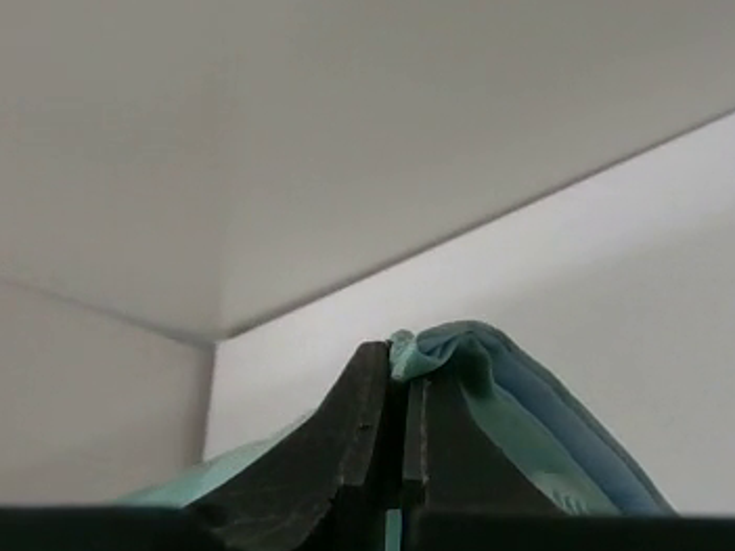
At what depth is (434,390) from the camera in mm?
118

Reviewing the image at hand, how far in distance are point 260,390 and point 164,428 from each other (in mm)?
141

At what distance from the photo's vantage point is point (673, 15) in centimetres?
57.3

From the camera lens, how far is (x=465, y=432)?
100 millimetres

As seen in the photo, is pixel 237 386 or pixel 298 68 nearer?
pixel 298 68

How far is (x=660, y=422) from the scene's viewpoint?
2.002 feet

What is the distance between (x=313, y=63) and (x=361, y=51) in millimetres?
40

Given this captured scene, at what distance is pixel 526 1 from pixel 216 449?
2.236ft

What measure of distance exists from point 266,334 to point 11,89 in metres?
0.47

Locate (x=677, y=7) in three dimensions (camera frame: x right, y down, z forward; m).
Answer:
(0.221, -0.191, 0.565)

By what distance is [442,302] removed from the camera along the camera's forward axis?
833mm

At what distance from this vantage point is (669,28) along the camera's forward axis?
58.5 cm

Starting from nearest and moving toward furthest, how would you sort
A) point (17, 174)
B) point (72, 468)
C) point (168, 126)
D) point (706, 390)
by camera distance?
point (706, 390) < point (168, 126) < point (17, 174) < point (72, 468)

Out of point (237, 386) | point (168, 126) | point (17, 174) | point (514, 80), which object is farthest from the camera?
point (237, 386)

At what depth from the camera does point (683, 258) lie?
2.131 feet

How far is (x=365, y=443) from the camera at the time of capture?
0.10 metres

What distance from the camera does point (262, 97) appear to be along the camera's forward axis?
0.66 metres

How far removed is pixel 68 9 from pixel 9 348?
1.590 feet

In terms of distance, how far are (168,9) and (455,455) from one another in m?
0.55

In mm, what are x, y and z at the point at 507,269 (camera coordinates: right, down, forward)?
(136, -6, 785)

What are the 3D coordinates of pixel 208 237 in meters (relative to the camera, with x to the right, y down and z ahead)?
(-0.163, -0.039, 0.866)

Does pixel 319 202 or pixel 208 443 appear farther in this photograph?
pixel 208 443

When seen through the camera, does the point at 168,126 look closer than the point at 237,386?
Yes
